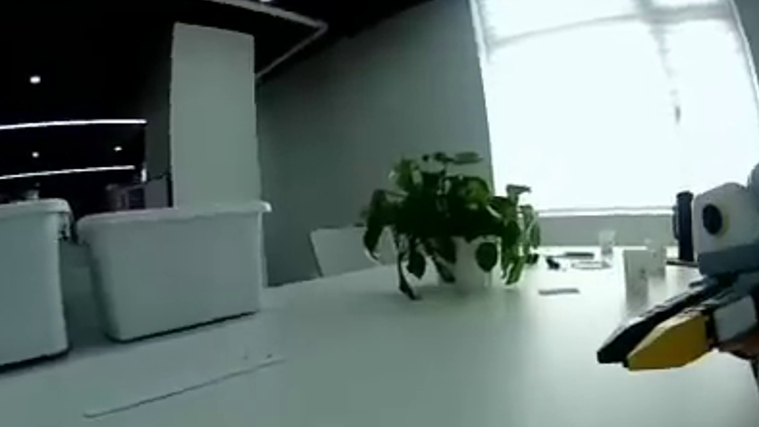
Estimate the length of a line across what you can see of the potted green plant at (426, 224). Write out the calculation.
Physical span ≈ 38.6 cm
Opposite edges: (365, 233), (533, 210)
Span in the image = sqrt((533 - 365)^2 + (233 - 210)^2) = 170 px
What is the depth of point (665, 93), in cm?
157.7
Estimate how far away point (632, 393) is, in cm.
32.4
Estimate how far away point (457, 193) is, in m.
0.88
